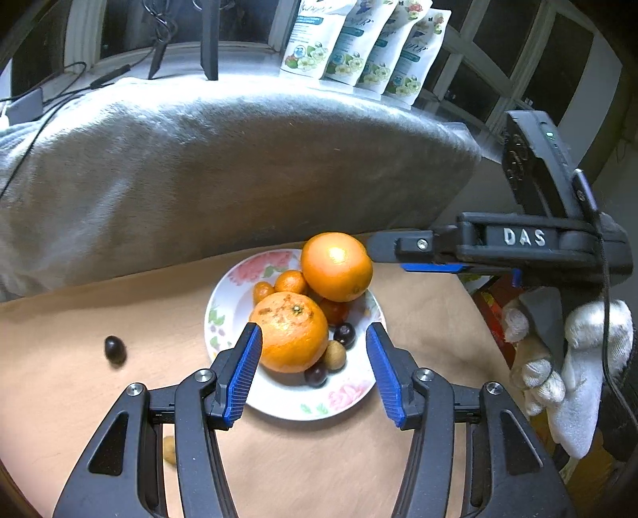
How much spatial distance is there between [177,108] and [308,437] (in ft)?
0.956

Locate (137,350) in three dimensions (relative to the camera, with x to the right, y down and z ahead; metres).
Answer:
(-0.177, 0.086, 0.188)

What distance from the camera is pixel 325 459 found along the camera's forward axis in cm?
17.4

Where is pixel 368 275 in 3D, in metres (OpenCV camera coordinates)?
(0.050, 0.010, 0.223)

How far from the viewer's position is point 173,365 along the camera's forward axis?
0.194 meters

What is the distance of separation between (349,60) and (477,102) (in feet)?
4.662

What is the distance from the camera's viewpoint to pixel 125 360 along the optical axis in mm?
177

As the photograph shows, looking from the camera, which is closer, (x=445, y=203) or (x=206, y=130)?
(x=206, y=130)

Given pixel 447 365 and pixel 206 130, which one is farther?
pixel 447 365

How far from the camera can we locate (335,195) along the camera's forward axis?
0.871 feet

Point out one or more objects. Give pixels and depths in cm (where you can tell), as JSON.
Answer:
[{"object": "grey cushion", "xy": [199, 167], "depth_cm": 16.5}, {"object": "tan tabletop", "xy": [100, 395]}]

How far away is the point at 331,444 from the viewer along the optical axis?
0.607 ft

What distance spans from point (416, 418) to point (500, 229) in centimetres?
8.4

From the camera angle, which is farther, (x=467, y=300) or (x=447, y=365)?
(x=467, y=300)

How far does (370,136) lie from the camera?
21.4 centimetres

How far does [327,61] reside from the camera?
26.4 centimetres

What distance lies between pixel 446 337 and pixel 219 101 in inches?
14.41

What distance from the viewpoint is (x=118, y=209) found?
149mm
